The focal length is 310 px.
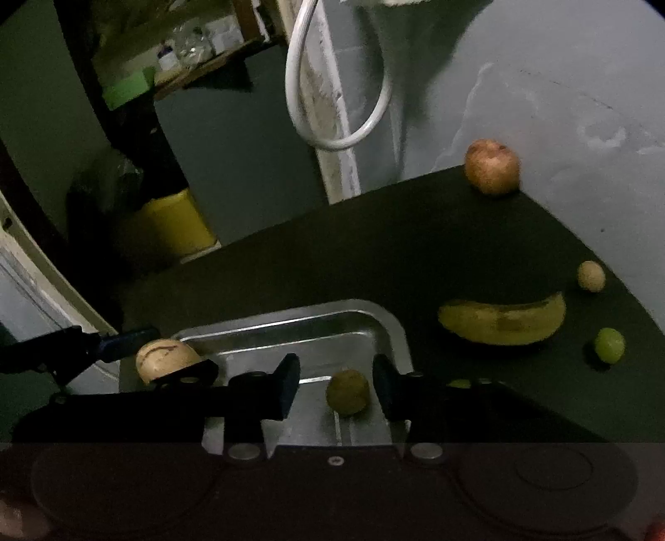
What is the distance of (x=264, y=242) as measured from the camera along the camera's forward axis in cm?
32.0

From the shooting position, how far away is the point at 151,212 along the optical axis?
4.196ft

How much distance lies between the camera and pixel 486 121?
0.311 m

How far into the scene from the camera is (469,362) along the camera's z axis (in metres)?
0.199

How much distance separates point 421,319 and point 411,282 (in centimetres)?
3.7

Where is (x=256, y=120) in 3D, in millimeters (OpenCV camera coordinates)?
(-237, -491, 803)

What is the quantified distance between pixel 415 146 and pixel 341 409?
484 mm

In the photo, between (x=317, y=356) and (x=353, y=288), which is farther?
(x=353, y=288)

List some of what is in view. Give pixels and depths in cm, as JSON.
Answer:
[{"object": "small green fruit", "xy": [347, 392], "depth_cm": 17.8}, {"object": "metal tray", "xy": [387, 321], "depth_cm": 21.5}]

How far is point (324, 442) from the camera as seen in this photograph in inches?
7.19

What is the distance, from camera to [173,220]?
135.1 cm

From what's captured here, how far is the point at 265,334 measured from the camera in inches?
9.20

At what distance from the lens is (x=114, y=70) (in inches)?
41.03

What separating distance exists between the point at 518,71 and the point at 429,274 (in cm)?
24.0

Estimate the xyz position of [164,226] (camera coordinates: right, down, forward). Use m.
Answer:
(-0.856, -0.301, 1.355)

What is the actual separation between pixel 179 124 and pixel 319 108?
0.470m

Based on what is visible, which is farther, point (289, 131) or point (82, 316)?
point (289, 131)

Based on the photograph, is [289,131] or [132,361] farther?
[289,131]
